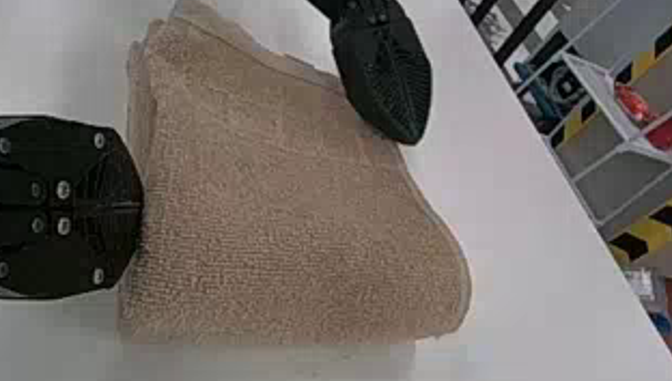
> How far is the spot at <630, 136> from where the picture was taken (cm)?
170.9
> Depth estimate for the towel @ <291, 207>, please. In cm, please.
22.6
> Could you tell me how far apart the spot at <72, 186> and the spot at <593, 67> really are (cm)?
227.6
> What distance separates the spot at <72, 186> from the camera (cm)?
15.1
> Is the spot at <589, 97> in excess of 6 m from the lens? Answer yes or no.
no
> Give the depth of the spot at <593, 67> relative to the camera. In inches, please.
80.4
